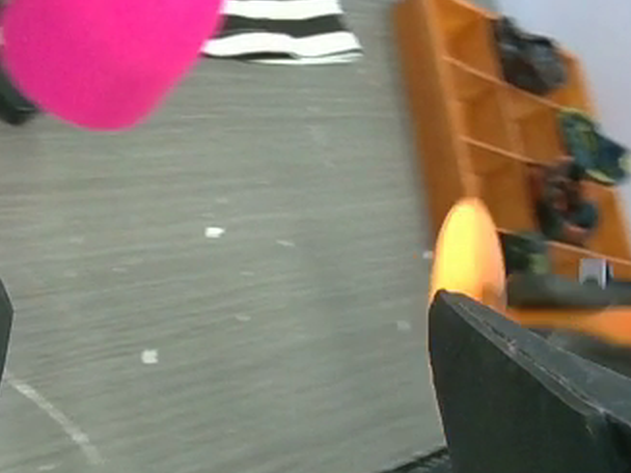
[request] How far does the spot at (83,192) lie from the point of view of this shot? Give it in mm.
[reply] around 471 mm
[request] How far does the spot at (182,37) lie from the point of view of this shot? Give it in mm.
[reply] around 292 mm
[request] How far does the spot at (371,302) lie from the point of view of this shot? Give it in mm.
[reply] around 610 mm
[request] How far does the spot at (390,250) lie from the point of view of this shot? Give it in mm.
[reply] around 646 mm
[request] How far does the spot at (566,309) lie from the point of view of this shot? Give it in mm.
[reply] around 222 mm
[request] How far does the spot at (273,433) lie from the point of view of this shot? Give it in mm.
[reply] around 505 mm
